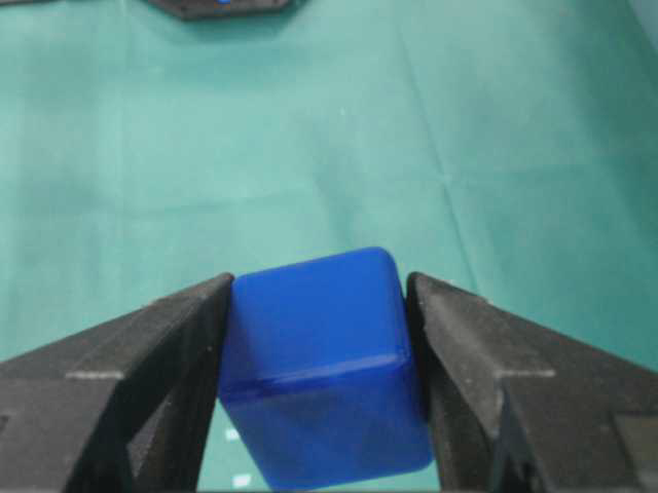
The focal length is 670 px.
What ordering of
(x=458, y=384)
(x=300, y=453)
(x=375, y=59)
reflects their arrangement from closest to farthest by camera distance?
1. (x=458, y=384)
2. (x=300, y=453)
3. (x=375, y=59)

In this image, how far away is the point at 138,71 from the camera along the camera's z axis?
509 mm

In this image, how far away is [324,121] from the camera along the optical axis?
49.3 cm

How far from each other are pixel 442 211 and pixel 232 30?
22.2 centimetres

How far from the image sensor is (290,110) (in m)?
0.497

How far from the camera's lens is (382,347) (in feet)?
0.410

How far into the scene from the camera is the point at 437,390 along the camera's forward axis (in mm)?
128

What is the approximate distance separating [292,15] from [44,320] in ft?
0.981

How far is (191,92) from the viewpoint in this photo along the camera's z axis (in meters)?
0.502

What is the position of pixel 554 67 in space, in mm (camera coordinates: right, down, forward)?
(178, -147, 518)

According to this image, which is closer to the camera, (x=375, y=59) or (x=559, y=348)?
(x=559, y=348)

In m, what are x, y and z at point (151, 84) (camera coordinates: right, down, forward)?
(-0.129, -0.130, 0.505)

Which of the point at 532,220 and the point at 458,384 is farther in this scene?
the point at 532,220

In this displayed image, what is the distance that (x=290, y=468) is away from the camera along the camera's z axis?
5.46 inches

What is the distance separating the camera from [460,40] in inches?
20.75

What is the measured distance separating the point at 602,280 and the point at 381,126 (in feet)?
0.613

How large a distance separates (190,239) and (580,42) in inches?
13.42

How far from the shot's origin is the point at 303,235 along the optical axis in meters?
0.453

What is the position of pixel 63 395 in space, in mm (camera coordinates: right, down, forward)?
(-32, 17, 82)

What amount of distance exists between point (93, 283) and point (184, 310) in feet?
1.118

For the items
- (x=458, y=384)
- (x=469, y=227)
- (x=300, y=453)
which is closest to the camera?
(x=458, y=384)

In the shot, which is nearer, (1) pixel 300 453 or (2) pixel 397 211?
(1) pixel 300 453

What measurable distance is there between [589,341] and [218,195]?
0.863 ft
